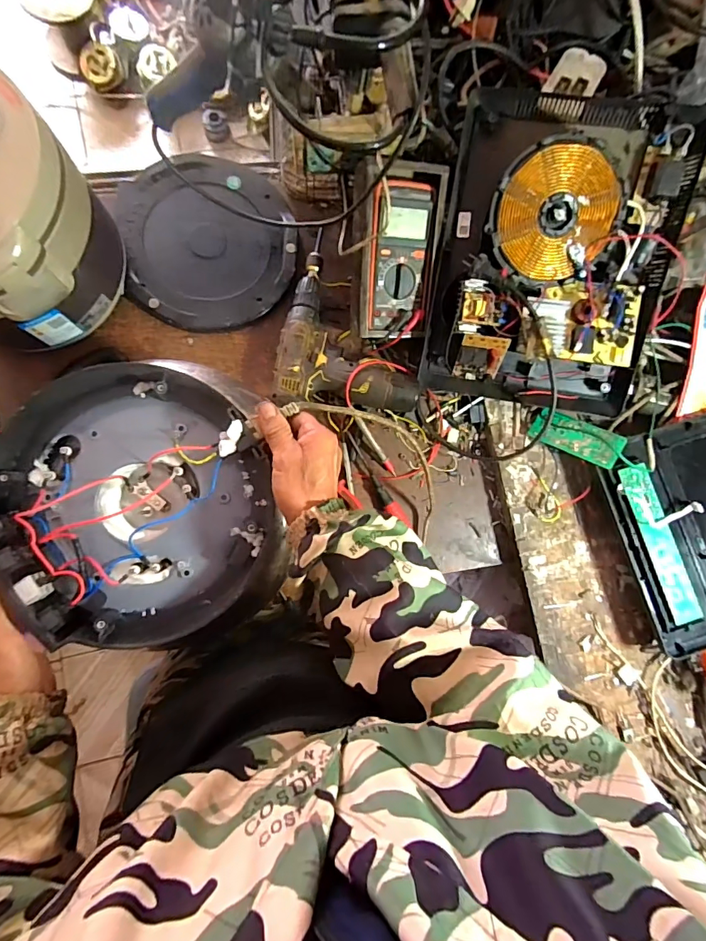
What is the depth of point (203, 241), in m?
0.61
